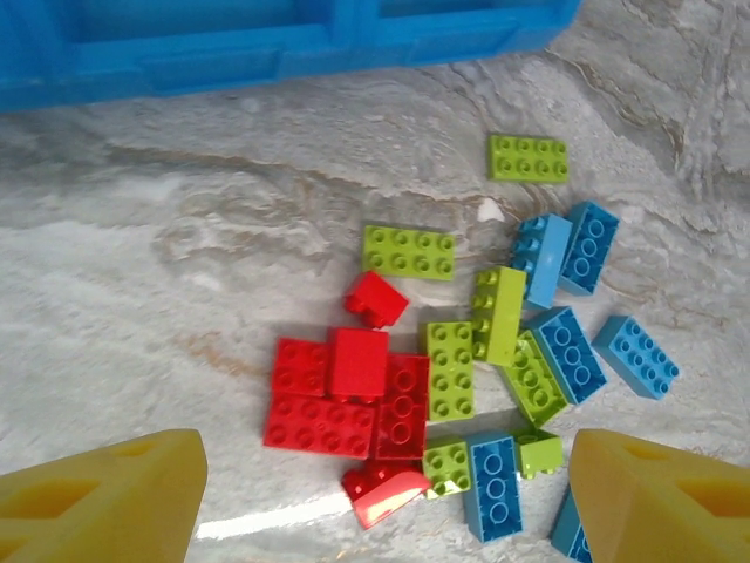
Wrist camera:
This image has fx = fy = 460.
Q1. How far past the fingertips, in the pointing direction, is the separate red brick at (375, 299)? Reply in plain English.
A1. Along the gripper's pointing direction, the separate red brick at (375, 299) lies ahead of the fingertips by 0.176 m.

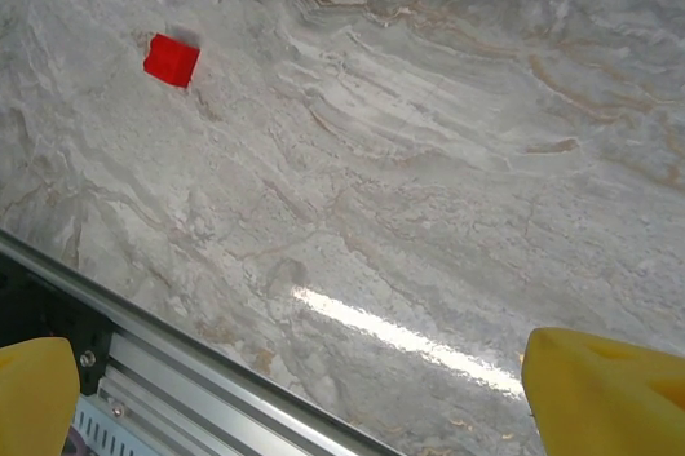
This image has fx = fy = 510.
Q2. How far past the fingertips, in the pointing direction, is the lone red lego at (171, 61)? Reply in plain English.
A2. Along the gripper's pointing direction, the lone red lego at (171, 61) lies ahead of the fingertips by 0.301 m.

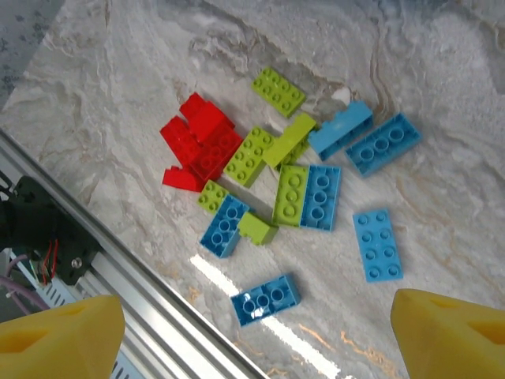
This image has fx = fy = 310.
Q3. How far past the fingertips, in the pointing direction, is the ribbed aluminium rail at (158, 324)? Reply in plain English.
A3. Along the gripper's pointing direction, the ribbed aluminium rail at (158, 324) lies ahead of the fingertips by 0.196 m.

